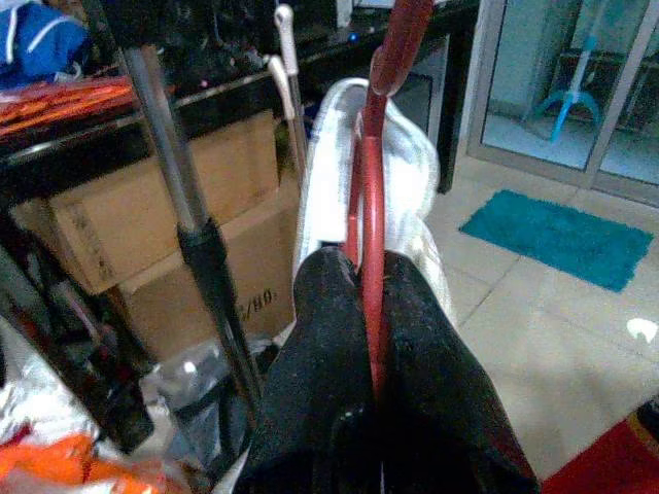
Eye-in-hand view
Question: In this picture, how far from the camera is the spot at (x=228, y=397)?
(1) 0.867 metres (2) 1.417 metres
Answer: 1

Question: What depth would a depth sensor at the camera report for the spot at (x=45, y=203)?
(1) 0.955 metres (2) 0.424 metres (3) 0.637 metres (4) 0.283 metres
Answer: 3

Question: Please tell me the depth of the spot at (x=119, y=360) as seen from the camera.
(1) 0.474 metres (2) 0.897 metres (3) 1.698 metres (4) 3.211 metres
Answer: 2

Question: Checking: how far is the spot at (x=106, y=292) from my camera right now?
(1) 0.845 metres (2) 0.549 metres
Answer: 1

